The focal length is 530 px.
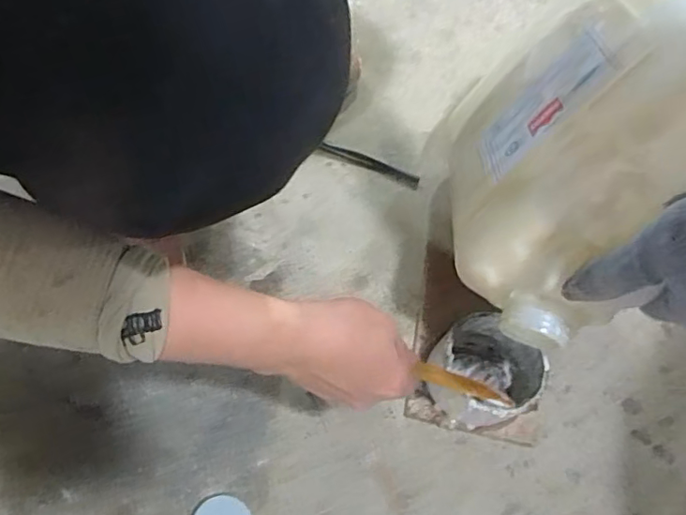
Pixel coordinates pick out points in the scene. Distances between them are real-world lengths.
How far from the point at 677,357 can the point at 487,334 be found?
7.25 inches

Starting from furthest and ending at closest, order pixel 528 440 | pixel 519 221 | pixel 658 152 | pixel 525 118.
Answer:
pixel 528 440
pixel 525 118
pixel 519 221
pixel 658 152

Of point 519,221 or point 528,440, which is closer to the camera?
point 519,221

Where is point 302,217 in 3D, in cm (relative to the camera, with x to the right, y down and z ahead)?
(-4.4, -4.0, 54.5)

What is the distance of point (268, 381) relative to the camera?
447 mm

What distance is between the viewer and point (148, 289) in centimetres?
26.0

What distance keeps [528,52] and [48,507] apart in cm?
52.2

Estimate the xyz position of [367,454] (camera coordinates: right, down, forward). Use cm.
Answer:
(1.9, 16.4, 43.3)

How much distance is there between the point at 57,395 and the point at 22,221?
0.769 feet

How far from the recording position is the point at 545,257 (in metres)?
0.346

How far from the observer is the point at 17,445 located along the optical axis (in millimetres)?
392

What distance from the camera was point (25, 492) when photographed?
0.374 meters

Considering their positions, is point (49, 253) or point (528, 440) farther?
point (528, 440)

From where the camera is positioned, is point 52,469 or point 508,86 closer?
point 52,469

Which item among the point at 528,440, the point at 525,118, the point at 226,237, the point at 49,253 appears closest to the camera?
the point at 49,253

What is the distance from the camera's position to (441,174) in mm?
585

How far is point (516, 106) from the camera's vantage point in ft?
1.416

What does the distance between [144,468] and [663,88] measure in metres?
0.422

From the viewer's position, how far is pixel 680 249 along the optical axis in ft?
0.884

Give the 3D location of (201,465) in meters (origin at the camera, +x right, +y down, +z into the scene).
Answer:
(-0.116, 0.169, 0.406)

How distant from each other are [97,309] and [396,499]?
0.953 feet

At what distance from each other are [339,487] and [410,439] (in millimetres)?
73

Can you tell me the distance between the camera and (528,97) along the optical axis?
426 mm
